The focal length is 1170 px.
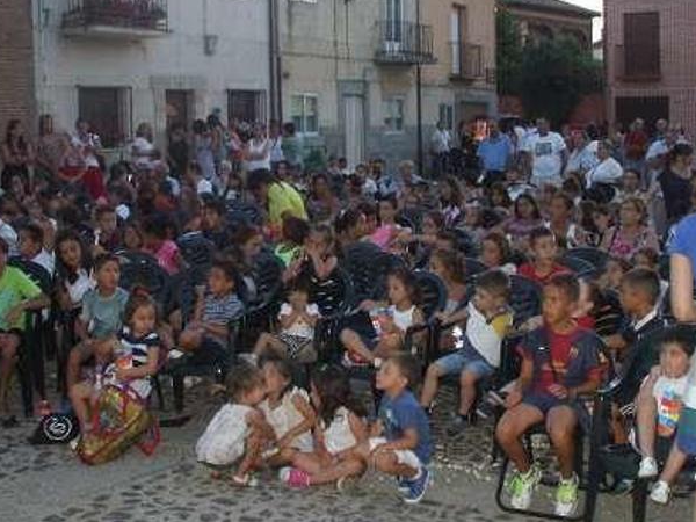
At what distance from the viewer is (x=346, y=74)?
27.1m

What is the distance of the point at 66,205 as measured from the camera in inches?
450

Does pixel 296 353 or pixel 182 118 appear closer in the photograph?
pixel 296 353

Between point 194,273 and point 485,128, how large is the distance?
21431 millimetres

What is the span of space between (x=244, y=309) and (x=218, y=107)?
602 inches

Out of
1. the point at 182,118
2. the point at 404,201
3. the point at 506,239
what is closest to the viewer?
the point at 506,239

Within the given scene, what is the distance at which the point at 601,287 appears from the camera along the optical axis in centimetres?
715

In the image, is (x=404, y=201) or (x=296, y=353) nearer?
(x=296, y=353)

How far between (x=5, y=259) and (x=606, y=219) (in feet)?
16.4

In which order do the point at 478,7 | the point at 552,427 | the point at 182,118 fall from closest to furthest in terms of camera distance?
the point at 552,427, the point at 182,118, the point at 478,7

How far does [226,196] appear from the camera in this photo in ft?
49.4

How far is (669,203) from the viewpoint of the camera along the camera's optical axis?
12.1 meters

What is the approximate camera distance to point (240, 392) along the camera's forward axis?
617 cm

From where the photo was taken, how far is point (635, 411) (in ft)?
17.4

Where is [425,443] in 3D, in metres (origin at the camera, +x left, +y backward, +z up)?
(-0.38, -5.80, -0.90)

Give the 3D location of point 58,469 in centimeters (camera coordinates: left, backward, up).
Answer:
(157, -644, -113)

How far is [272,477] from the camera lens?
6.16 meters

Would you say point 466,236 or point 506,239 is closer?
point 506,239

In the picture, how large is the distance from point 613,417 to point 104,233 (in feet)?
20.0

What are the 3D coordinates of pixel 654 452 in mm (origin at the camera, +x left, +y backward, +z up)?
(-1334, -5071, -835)

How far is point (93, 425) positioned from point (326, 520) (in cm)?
171

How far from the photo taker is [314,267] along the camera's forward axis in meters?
8.08

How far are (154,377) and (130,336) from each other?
49 cm
